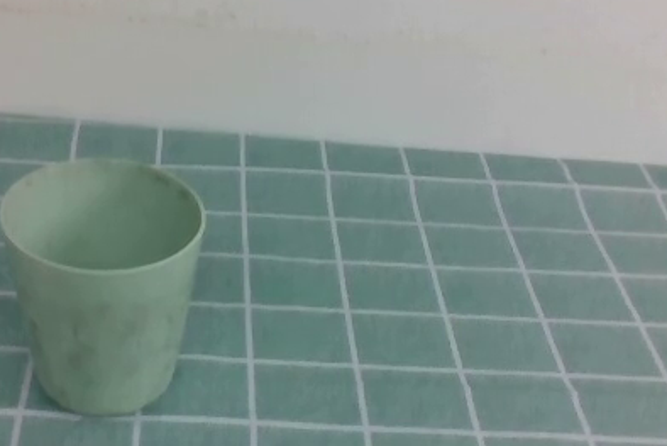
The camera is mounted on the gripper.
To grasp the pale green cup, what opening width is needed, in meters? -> 0.067 meters
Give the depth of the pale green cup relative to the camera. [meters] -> 0.367 meters
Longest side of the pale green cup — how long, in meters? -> 0.107 meters
